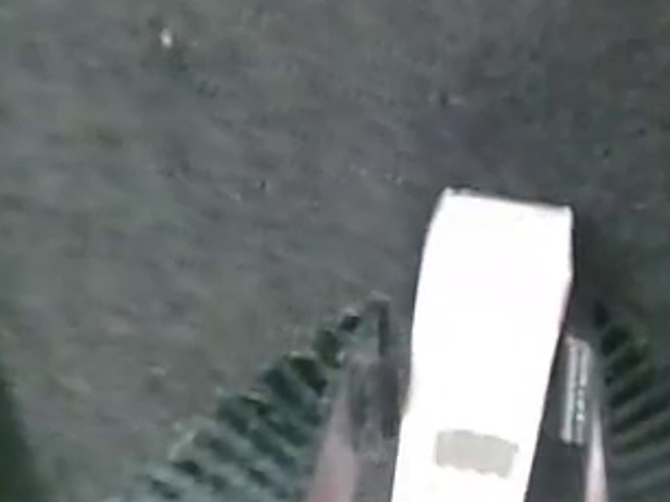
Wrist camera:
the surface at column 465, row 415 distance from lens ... 123 millimetres
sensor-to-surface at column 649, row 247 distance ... 119 millimetres
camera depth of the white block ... 123 millimetres
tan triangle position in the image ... No tan triangle in this image
